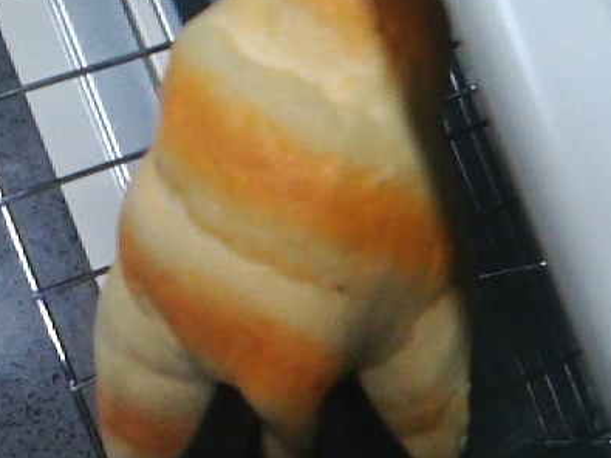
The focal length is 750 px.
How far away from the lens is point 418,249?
0.110 m

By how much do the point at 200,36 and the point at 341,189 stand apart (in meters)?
0.030

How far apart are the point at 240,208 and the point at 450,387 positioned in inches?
1.72

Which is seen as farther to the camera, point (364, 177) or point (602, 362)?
point (364, 177)

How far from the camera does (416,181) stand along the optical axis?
0.354ft

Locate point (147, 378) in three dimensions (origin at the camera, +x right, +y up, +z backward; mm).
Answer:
(-24, -23, -116)

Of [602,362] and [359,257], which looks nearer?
[602,362]

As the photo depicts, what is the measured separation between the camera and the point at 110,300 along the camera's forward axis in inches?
4.69

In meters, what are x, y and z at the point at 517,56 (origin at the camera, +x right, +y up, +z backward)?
(0.021, 0.017, -0.074)

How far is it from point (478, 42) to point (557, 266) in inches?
0.99

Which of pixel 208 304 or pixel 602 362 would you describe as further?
pixel 208 304

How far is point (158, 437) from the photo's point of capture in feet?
0.389

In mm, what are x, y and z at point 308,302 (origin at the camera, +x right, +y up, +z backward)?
(0, -10, -103)

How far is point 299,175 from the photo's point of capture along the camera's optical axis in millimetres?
103

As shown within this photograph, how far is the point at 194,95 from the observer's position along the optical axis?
0.106 metres

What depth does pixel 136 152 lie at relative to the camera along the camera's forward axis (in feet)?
0.721

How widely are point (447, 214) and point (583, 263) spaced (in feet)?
0.119

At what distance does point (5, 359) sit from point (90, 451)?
3.9cm

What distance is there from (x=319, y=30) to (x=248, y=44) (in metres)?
0.010

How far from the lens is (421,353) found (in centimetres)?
11.5

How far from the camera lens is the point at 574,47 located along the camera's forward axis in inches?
2.89
